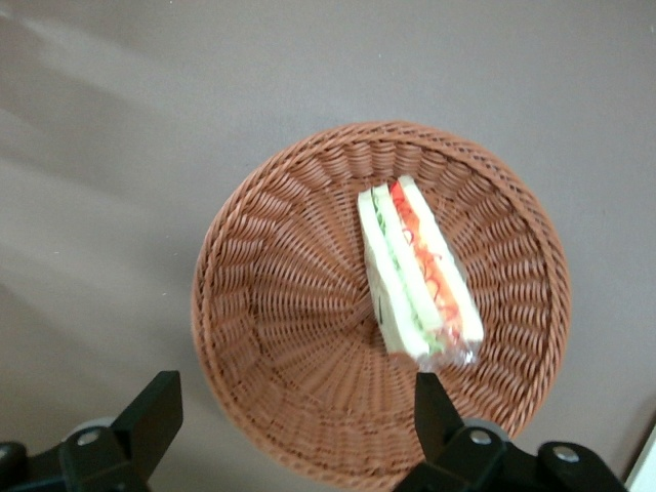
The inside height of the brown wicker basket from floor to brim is 45 millimetres.
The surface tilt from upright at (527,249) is 27°.
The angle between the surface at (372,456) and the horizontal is 54°.
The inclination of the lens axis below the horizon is 86°.
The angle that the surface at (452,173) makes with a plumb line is 30°.
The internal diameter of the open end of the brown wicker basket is 270 millimetres.
